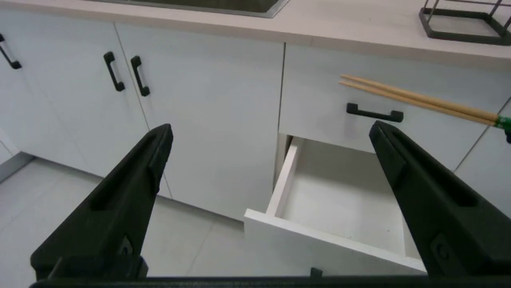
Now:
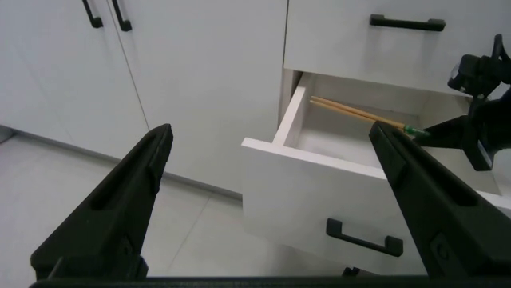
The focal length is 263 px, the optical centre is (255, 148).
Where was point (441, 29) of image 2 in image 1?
[400, 120]
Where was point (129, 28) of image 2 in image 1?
[148, 92]
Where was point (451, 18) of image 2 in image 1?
[409, 112]
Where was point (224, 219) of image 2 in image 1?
[227, 242]
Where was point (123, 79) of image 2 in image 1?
[140, 128]
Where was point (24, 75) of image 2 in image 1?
[50, 117]
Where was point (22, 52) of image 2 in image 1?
[51, 100]
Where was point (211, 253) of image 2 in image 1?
[216, 273]
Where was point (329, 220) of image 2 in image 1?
[312, 269]
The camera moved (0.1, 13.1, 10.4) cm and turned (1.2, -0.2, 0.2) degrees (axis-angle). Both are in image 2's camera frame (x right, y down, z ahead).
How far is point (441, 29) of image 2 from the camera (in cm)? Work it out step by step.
In image 1: (400, 120)
Lens distortion: small
With the camera's turn undone = (400, 120) rotated by (-1.2, 0.2, -0.2) degrees = (401, 125)
Parallax in y = 125 - 29 = 96 px
Pixels from centre = 125 - 148 = -23 px
Depth = (focal length * move down - pixels from centre * move ahead) / parallax = (263 * 13.1 - (-23) * 10.4) / 96 = (3445.3 - (-239.2)) / 96 = 3684.5 / 96 = 38.4 cm
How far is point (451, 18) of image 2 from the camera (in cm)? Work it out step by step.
In image 1: (409, 112)
Lens distortion: small
With the camera's turn undone = (409, 112) rotated by (-1.2, 0.2, -0.2) degrees = (410, 117)
Parallax in y = 117 - 18 = 99 px
Pixels from centre = 117 - 148 = -31 px
Depth = (focal length * move down - pixels from centre * move ahead) / parallax = (263 * 13.1 - (-31) * 10.4) / 99 = (3445.3 - (-322.4)) / 99 = 3767.7 / 99 = 38.1 cm
